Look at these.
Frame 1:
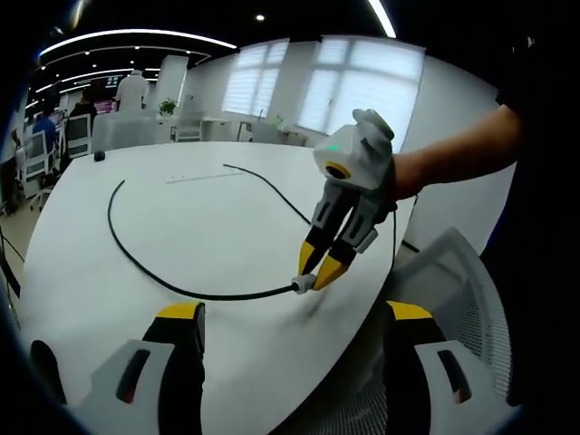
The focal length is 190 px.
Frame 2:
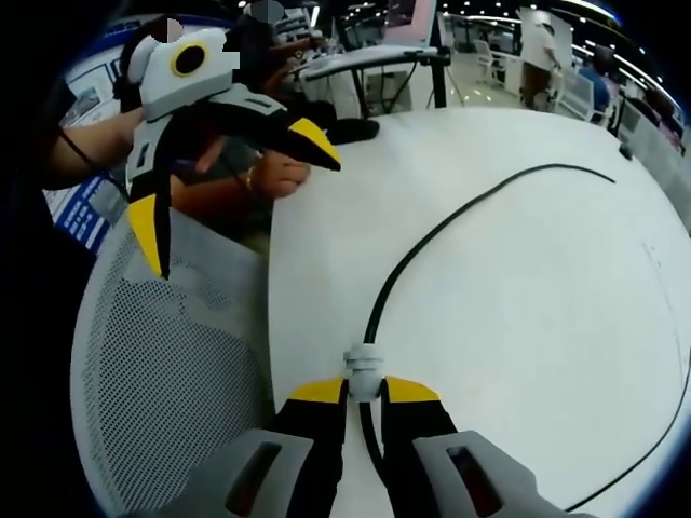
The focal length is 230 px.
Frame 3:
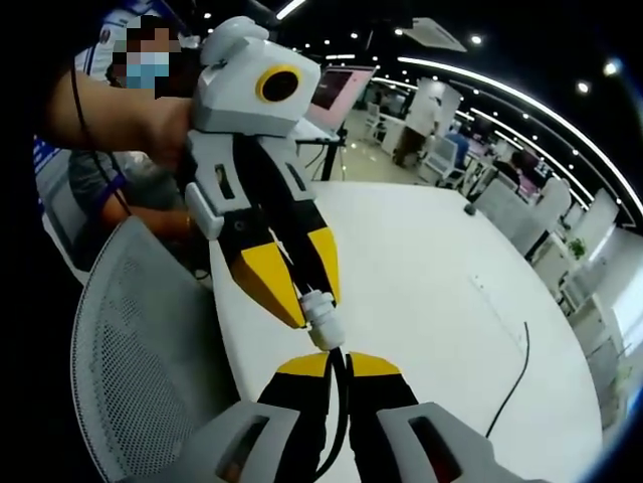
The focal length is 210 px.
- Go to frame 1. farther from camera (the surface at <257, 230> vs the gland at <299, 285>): the surface at <257, 230>
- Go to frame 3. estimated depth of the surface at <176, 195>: 0.538 m
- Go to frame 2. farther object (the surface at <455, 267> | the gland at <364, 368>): the surface at <455, 267>
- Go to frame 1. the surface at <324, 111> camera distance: 2.535 m
